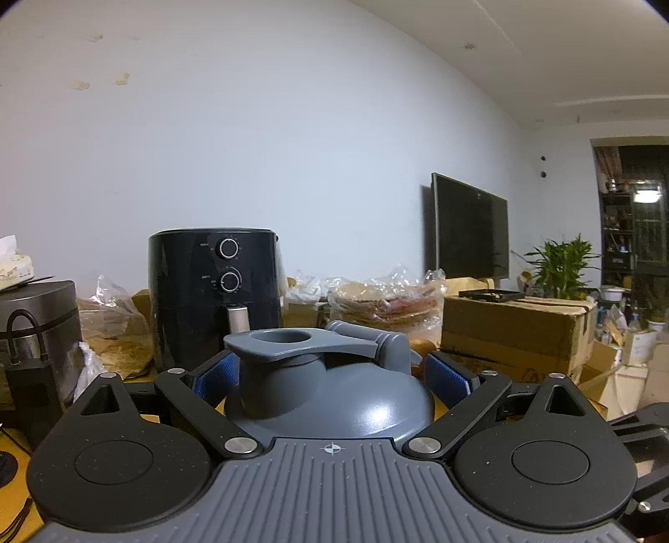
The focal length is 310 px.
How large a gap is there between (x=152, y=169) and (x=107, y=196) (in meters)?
0.165

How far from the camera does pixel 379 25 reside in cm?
133.3

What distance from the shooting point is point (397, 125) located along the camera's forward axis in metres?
1.409

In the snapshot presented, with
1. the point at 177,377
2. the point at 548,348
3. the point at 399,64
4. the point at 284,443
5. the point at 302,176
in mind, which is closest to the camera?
the point at 284,443

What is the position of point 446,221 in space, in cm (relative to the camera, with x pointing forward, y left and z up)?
(153.1, -59.6, 31.6)

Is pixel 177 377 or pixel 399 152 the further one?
pixel 399 152

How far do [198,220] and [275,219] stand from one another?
27.7 centimetres

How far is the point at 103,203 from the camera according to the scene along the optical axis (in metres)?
0.714

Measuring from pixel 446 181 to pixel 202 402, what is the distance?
1.677 meters

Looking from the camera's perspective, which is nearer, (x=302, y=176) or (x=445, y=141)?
(x=302, y=176)

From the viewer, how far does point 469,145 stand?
6.029 feet

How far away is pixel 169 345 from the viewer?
49.6 centimetres

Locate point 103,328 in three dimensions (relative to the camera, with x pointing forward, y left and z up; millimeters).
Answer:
(604, 560, -115)

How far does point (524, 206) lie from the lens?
8.263ft

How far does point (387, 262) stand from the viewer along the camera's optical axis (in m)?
1.409

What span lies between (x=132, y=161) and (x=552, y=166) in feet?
11.651

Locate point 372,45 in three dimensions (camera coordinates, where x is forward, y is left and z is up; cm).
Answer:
(130.0, -21.5, 126.2)

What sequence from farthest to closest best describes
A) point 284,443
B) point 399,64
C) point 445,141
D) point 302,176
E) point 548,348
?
point 445,141 > point 399,64 > point 302,176 > point 548,348 > point 284,443

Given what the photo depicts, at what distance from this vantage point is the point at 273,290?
0.608 m

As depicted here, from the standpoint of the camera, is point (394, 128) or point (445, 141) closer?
point (394, 128)

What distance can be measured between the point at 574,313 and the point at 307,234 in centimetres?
95.4

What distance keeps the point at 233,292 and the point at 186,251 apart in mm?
110

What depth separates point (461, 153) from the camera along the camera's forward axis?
5.816 feet
